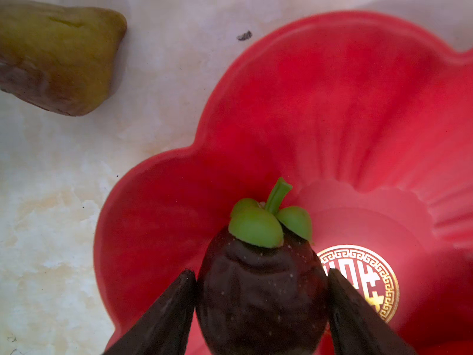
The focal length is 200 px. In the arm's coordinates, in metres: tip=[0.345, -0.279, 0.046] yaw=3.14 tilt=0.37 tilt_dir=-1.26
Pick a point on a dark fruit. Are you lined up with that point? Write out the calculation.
Dark fruit: pixel (262, 309)
Spot straight below the gripper: (257, 282)
Offset right in the image ≈ 0.005 m
Offset up in the image ≈ 0.006 m (measured in the arm's xy plane; from this camera angle, the point appears below the landing spot)
Image right, in the arm's axes = (cos(yaw), sin(yaw)) = (cos(3.14), sin(3.14)) = (-1.000, 0.002)
Image up, in the arm's axes = (-sin(yaw), cos(yaw)) = (-0.002, -1.000)
Move = offset right * image right + offset up * image up = 0.005 * (-1.000, 0.002) + 0.006 * (-0.002, -1.000) = (-0.005, -0.006) m
Target = tip + move = (0.345, -0.279) + (-0.005, -0.006) = (0.340, -0.285) m
Length of the move = sqrt((-0.005)^2 + (-0.006)^2) = 0.008 m
Lined up (within 0.02 m)? 0.008 < 0.02, so yes
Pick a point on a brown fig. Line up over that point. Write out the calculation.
Brown fig: pixel (48, 58)
Spot straight below the gripper: (257, 282)
Offset right in the image ≈ -0.089 m
Offset up in the image ≈ 0.097 m
Image right, in the arm's axes = (cos(yaw), sin(yaw)) = (cos(3.14), sin(3.14)) = (-1.000, 0.002)
Image up, in the arm's axes = (-sin(yaw), cos(yaw)) = (-0.002, -1.000)
Move = offset right * image right + offset up * image up = -0.089 * (-1.000, 0.002) + 0.097 * (-0.002, -1.000) = (0.089, -0.097) m
Target = tip + move = (0.345, -0.279) + (0.089, -0.097) = (0.434, -0.376) m
Length of the move = sqrt(0.089^2 + (-0.097)^2) = 0.132 m
Lined up before moving (within 0.02 m)? 0.132 >= 0.02, so no
